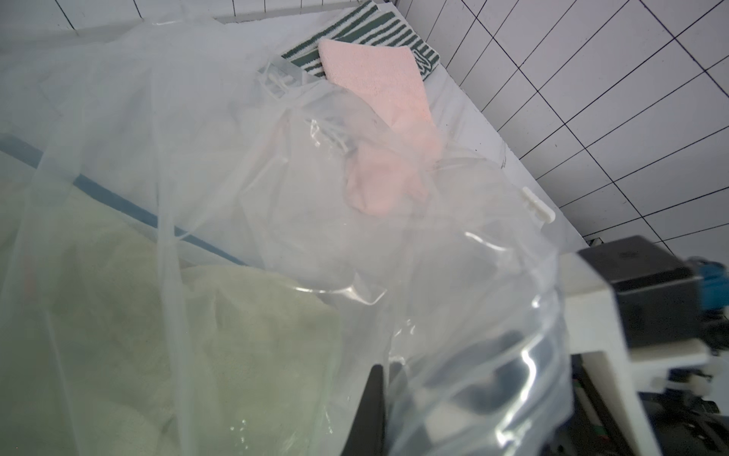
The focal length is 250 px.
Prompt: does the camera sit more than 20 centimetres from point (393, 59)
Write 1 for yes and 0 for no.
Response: 1

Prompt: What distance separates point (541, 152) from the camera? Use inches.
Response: 21.6 inches

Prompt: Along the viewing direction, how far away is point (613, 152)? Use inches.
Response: 18.3 inches

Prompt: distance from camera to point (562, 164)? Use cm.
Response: 53.1 centimetres

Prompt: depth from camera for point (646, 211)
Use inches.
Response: 18.4 inches

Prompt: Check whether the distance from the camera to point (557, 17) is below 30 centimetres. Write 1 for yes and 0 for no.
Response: 0

